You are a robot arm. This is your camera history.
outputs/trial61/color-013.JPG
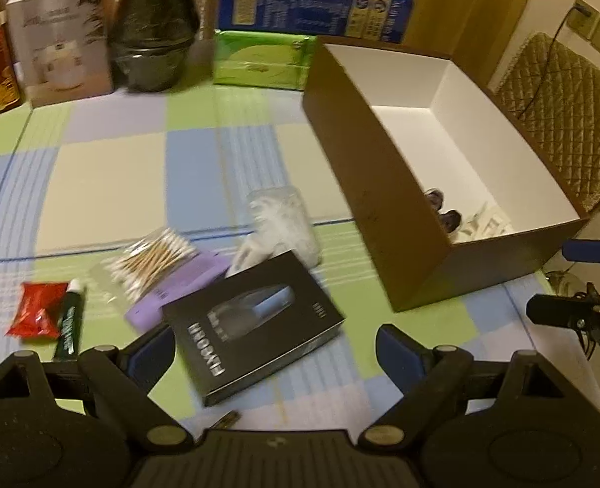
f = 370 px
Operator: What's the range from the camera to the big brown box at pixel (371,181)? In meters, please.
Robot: 0.374
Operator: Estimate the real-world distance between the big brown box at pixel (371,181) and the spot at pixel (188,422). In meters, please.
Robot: 0.284
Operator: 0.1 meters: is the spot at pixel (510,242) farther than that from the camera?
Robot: yep
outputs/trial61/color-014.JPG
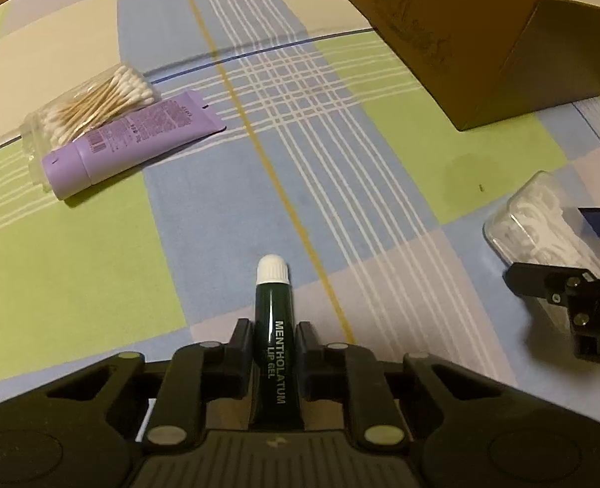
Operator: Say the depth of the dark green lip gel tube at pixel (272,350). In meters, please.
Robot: 0.132
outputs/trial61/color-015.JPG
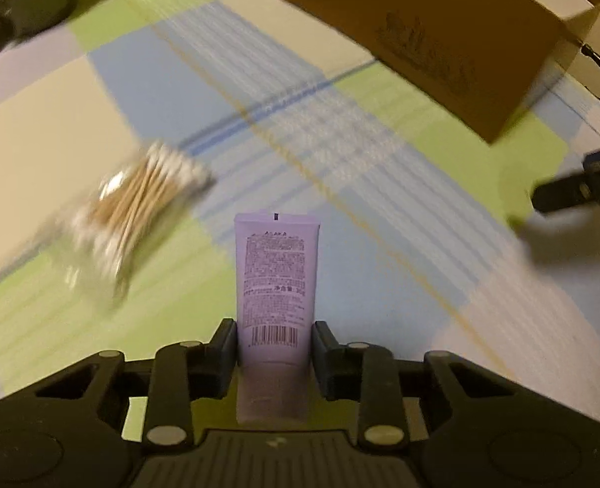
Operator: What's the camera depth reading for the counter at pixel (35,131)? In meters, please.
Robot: 0.221
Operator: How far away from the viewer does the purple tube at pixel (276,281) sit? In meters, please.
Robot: 0.125
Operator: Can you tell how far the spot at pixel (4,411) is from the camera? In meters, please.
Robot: 0.051
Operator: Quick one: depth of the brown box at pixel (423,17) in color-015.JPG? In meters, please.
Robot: 0.222
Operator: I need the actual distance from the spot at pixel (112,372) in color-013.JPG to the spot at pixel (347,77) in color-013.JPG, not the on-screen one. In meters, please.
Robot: 0.383
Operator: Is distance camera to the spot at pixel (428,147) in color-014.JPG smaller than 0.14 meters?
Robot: nope
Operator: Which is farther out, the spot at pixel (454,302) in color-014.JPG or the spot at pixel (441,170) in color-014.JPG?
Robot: spot at pixel (441,170) in color-014.JPG
